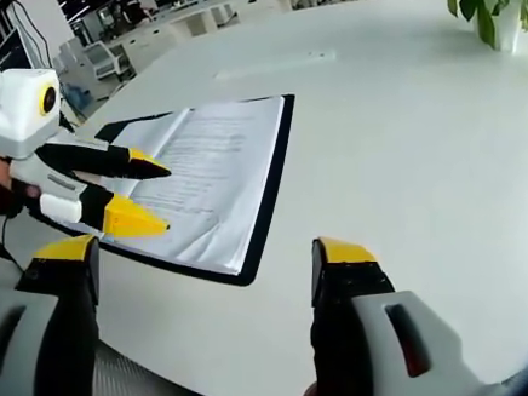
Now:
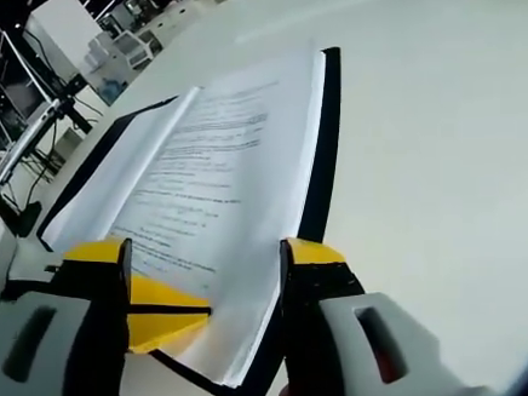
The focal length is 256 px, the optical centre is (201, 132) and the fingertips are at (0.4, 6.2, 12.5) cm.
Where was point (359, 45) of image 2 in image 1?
[312, 96]
